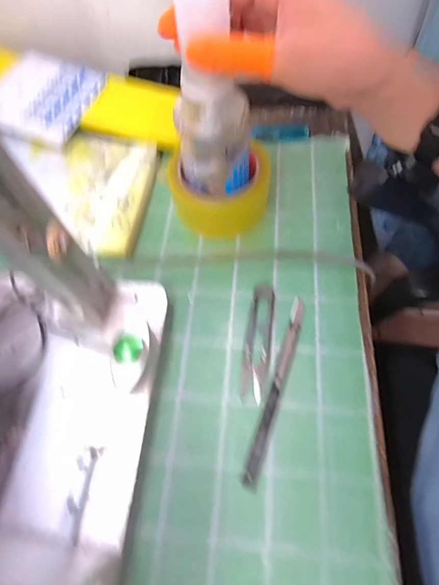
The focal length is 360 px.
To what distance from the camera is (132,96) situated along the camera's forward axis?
42.0 cm

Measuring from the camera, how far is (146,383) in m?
0.291

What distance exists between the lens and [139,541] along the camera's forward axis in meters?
0.268

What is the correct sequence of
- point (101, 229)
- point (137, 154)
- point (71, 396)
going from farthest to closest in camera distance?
point (137, 154)
point (101, 229)
point (71, 396)

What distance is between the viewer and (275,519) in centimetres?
26.6

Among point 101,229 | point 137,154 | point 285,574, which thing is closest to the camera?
point 285,574

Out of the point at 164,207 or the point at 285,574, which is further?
the point at 164,207

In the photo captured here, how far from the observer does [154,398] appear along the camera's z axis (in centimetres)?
30.4

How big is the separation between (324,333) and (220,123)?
0.642ft

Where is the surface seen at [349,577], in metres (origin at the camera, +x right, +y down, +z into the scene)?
(0.086, 0.189, 0.251)

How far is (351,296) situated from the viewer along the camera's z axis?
0.330 m

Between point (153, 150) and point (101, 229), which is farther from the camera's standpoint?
point (153, 150)

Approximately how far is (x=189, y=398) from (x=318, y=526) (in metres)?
0.127

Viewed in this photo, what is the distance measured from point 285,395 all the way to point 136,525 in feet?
0.479

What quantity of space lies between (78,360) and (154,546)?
0.484ft

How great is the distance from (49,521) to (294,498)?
170 mm

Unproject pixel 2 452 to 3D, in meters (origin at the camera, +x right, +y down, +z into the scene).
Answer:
(-0.161, 0.118, 0.272)

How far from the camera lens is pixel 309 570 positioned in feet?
0.831

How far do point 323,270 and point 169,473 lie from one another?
0.216m

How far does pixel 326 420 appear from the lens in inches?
11.50

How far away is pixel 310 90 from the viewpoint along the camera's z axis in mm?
240

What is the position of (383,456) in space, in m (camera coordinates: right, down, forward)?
(0.123, 0.123, 0.280)
